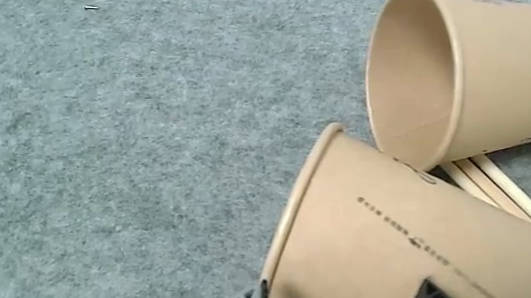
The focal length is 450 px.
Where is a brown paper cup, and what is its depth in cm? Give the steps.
Location: (472, 77)
Opposite edges: (482, 152), (507, 2)
Size in pixels = √((507 - 482)² + (152 - 2)²) = 152 px
True size ≈ 5.4 cm
Depth = focal length · true size / size in pixels = 450 · 5.4 / 152 = 16.0 cm
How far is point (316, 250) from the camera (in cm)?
12.4
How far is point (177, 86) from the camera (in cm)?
24.3
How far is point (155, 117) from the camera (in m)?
0.232
